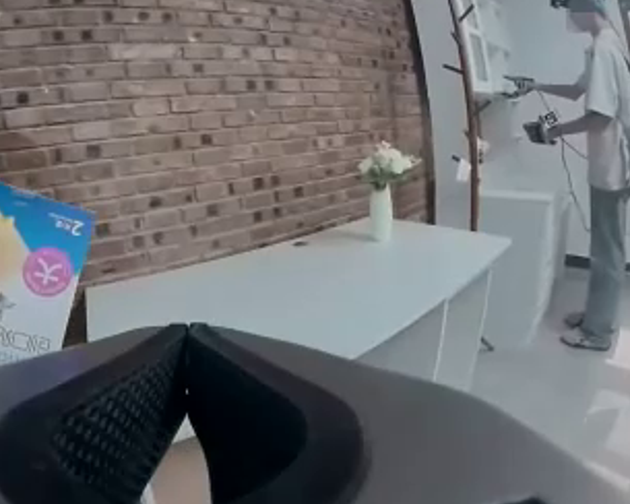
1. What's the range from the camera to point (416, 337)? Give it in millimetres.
1002 mm
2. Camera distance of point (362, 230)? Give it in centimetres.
125.9 cm
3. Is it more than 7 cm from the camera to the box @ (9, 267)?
yes
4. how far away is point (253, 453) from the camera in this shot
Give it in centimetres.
7.8 cm
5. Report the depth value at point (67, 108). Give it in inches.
22.8 in
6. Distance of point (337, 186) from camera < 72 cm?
no
